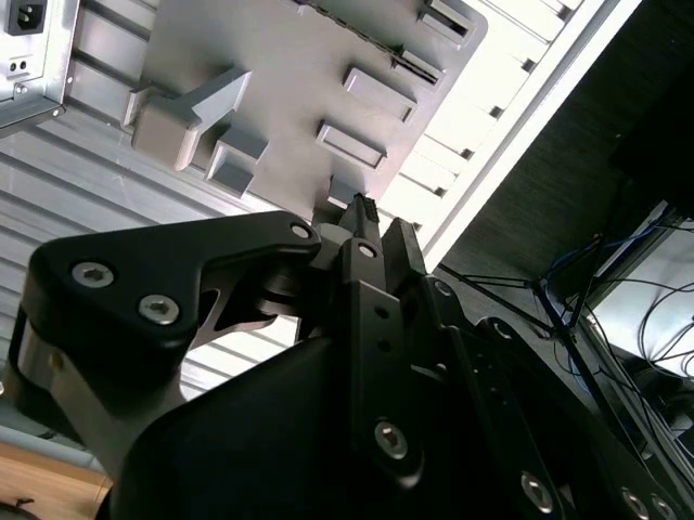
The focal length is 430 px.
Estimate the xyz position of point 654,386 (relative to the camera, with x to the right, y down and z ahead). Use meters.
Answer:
(1.130, 0.476, 1.555)

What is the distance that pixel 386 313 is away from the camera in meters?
0.097

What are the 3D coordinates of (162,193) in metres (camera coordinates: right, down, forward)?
(-0.169, -0.058, 0.393)

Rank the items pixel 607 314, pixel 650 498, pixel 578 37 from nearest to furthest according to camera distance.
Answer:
pixel 650 498
pixel 578 37
pixel 607 314

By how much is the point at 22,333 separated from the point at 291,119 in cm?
29.7

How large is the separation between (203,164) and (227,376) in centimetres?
26.7

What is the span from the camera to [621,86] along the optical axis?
3.604ft

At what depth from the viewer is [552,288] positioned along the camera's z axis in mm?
1331

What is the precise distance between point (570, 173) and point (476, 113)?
41.12 inches

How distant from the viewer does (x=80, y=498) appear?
0.914m

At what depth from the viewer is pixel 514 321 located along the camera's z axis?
1.518 meters

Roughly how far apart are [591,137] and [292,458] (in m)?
1.351

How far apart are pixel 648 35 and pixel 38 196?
1301 millimetres

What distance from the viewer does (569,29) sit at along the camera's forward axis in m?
0.311

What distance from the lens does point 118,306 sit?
70 millimetres

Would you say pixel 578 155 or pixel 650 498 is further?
pixel 578 155

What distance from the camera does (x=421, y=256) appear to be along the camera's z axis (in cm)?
14.7

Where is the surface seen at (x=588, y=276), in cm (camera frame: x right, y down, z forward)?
(63.6, 5.3, 112.0)

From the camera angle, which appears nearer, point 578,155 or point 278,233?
point 278,233

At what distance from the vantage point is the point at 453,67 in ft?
1.053

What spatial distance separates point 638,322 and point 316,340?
155.5 centimetres

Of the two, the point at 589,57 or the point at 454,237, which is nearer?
the point at 589,57

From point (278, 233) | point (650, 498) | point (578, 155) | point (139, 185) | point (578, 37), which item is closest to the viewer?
point (650, 498)
